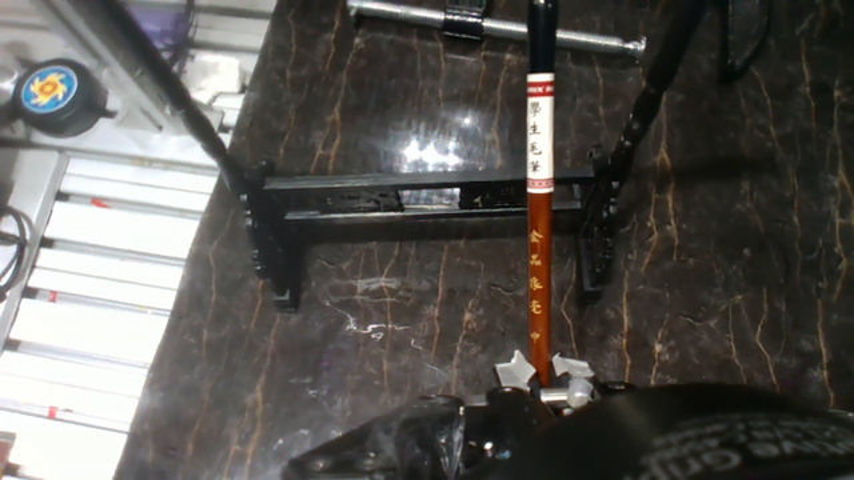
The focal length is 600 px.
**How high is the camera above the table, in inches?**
approximately 18.4 inches

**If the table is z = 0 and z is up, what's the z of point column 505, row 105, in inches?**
approximately 0.0 inches

